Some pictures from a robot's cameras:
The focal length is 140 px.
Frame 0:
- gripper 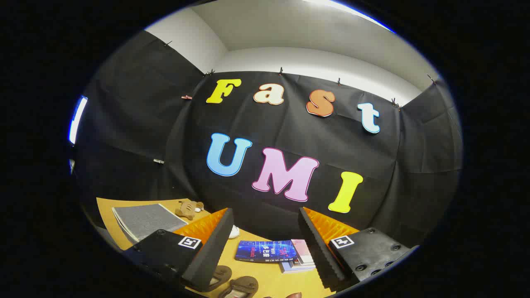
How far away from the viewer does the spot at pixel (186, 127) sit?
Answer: approximately 1071 millimetres
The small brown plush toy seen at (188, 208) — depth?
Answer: approximately 663 millimetres
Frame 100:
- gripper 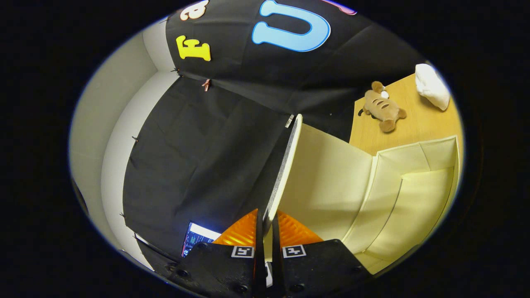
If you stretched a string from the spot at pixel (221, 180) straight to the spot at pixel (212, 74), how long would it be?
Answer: approximately 905 millimetres
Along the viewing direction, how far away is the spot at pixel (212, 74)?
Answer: approximately 804 millimetres
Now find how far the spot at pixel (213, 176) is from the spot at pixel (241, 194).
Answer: approximately 226 millimetres
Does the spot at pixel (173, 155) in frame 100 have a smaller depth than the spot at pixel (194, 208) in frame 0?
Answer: no
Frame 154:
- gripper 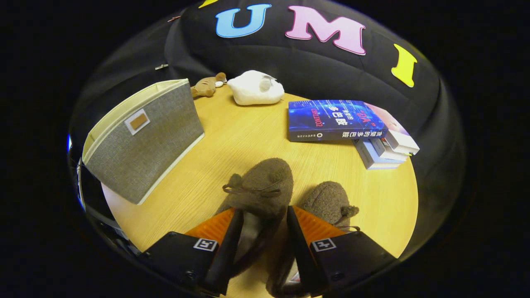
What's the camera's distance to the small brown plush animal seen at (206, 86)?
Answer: approximately 473 millimetres
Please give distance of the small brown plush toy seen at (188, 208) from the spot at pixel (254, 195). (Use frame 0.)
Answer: approximately 439 millimetres
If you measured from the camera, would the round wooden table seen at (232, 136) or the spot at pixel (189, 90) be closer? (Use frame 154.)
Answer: the spot at pixel (189, 90)
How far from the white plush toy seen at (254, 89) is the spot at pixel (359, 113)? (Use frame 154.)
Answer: approximately 313 millimetres
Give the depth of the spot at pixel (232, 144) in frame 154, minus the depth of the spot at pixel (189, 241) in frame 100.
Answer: -356 millimetres
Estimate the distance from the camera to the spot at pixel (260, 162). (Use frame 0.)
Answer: approximately 839 millimetres
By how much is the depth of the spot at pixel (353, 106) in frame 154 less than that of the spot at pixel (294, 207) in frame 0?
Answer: 421 millimetres
